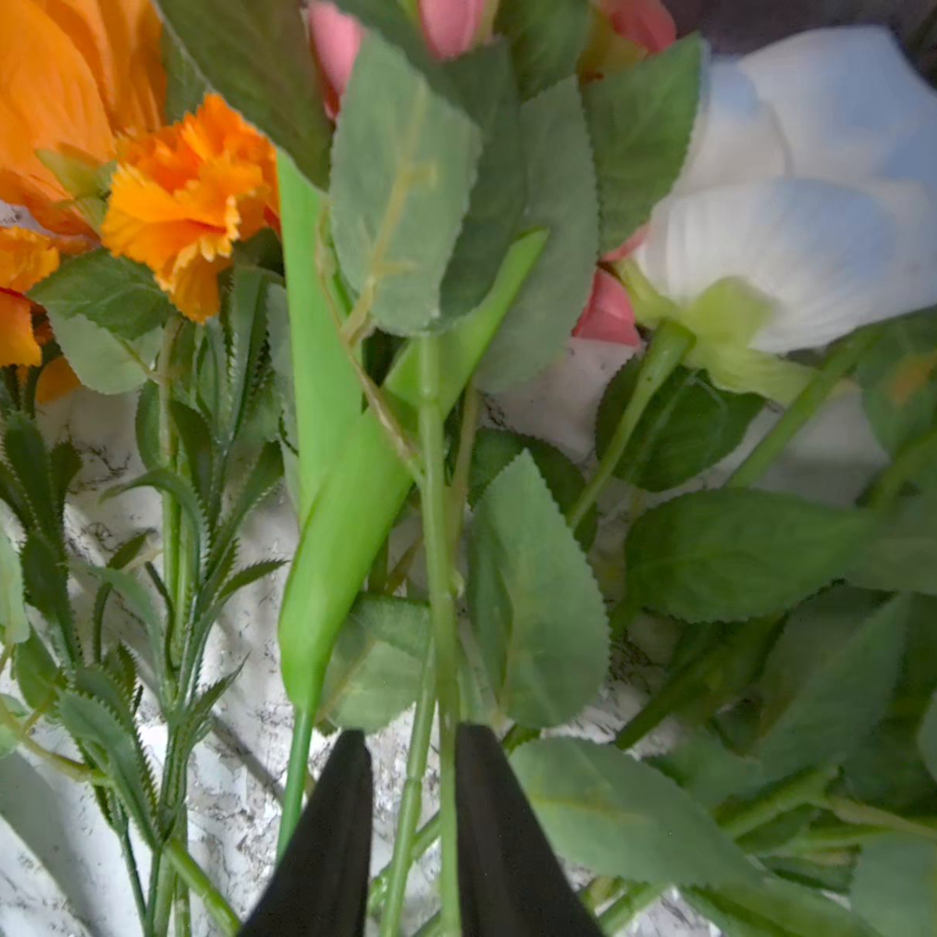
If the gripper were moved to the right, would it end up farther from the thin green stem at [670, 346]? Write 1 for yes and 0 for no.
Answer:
0
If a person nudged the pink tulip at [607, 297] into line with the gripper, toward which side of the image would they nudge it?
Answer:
Left.
